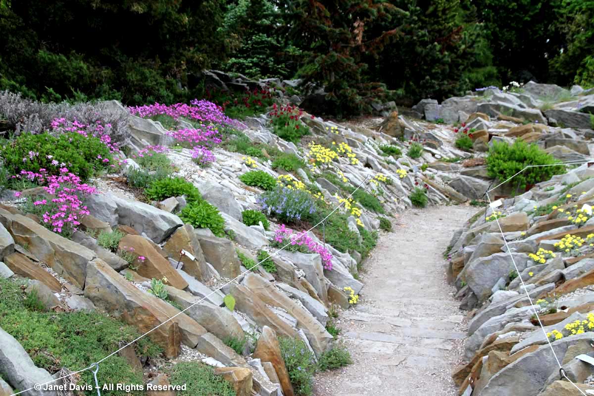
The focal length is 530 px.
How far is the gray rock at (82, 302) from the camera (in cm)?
503.1
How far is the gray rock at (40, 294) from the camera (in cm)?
480.1
